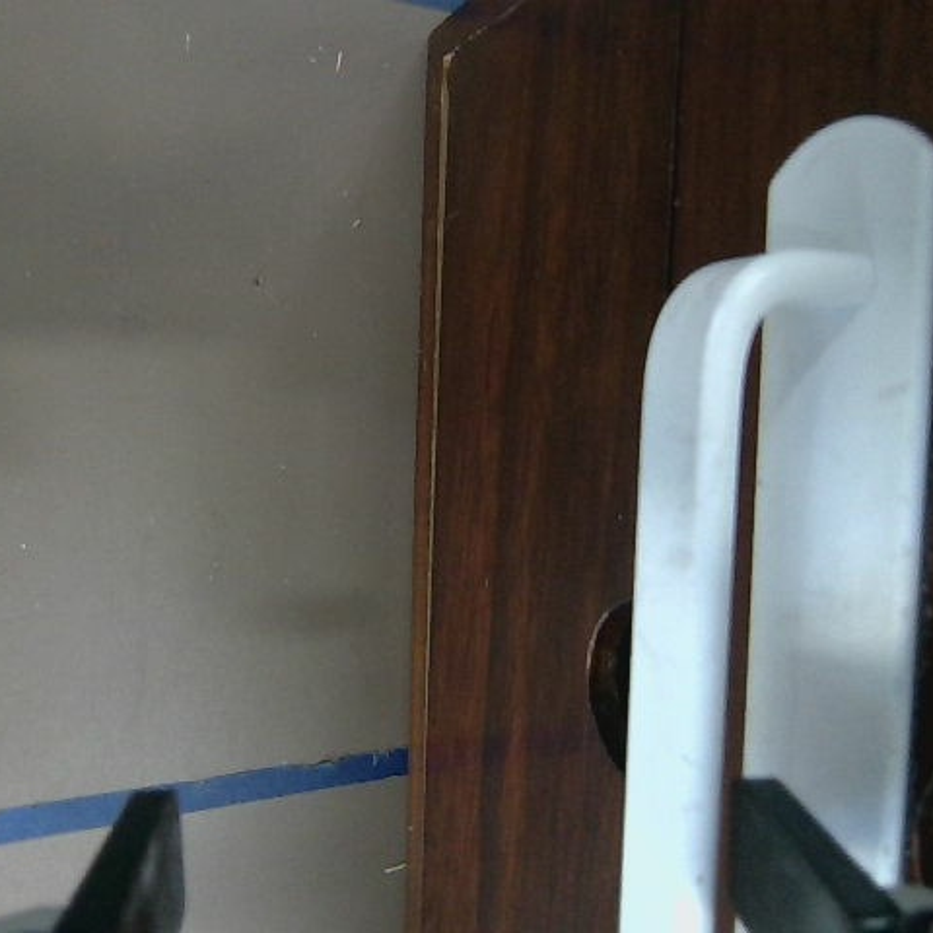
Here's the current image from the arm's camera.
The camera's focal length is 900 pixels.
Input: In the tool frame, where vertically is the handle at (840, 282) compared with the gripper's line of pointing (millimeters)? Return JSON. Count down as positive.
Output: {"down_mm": -88}
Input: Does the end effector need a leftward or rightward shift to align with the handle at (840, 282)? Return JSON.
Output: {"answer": "right"}
